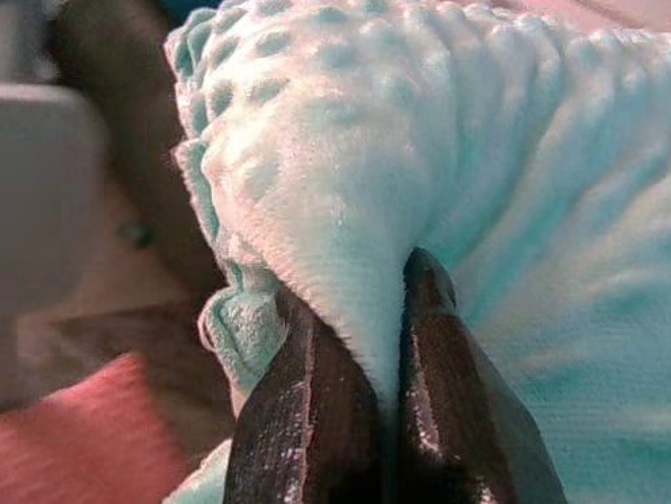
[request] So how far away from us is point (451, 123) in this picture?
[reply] about 11.3 cm
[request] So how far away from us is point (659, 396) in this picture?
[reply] about 9.5 cm
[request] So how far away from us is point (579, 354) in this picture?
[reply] about 10.1 cm
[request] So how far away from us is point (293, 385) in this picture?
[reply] about 6.5 cm
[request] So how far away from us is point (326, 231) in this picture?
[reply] about 7.7 cm
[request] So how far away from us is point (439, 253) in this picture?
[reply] about 10.4 cm
